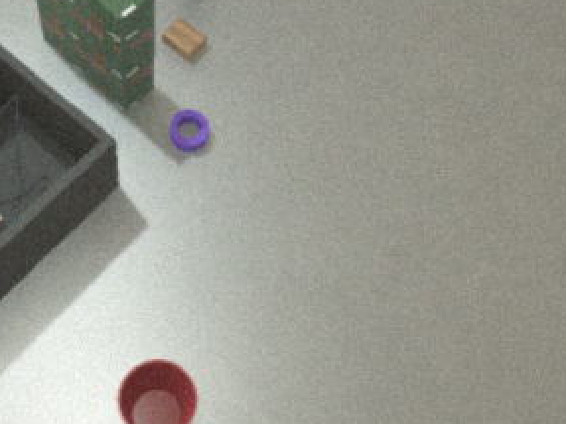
Report the point-to-point distance between the spot at pixel [127, 44] and the box at [93, 12]. (in inches) Return JSON.

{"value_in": 2.1}

How far is the spot at pixel [127, 44] from where the picture was taken? (in inches) Return JSON.

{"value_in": 39.6}

Give me the range from the camera to the box at [93, 12]. (in inches) Return JSON.

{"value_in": 39.0}

Can you tell how far the spot at pixel [103, 81] is from the camera? (in inches) Return JSON.

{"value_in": 44.0}

